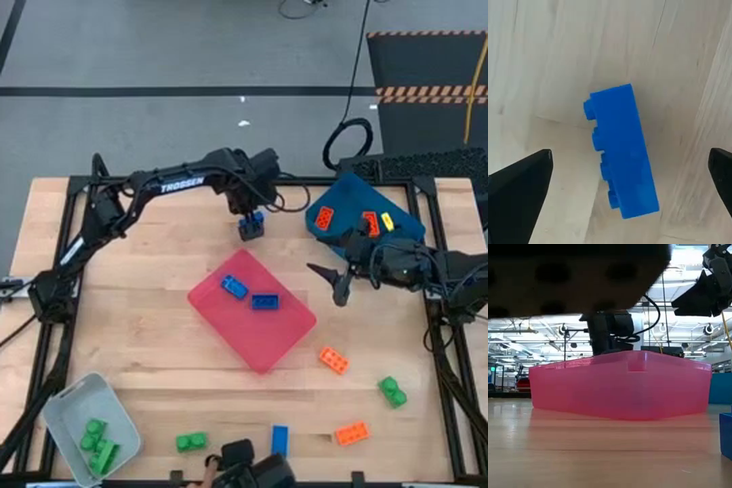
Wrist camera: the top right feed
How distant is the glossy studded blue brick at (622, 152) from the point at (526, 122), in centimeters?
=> 5.9 cm
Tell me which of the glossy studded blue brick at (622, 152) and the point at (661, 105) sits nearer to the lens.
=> the glossy studded blue brick at (622, 152)
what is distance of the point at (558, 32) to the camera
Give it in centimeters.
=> 11.7 cm
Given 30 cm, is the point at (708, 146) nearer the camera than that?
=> yes
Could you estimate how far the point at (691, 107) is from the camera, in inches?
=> 4.9 in
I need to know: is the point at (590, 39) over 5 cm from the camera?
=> yes
